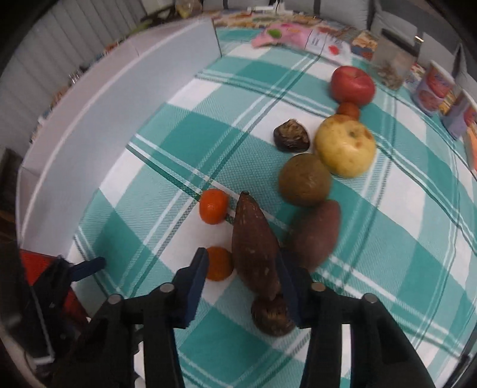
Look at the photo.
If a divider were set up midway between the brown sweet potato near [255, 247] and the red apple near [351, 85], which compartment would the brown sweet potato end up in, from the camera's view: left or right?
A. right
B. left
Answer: B. left
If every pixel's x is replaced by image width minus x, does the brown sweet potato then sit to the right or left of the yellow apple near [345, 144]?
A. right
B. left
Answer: A. right
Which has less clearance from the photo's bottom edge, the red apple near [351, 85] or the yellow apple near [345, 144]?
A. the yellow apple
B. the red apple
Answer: A. the yellow apple
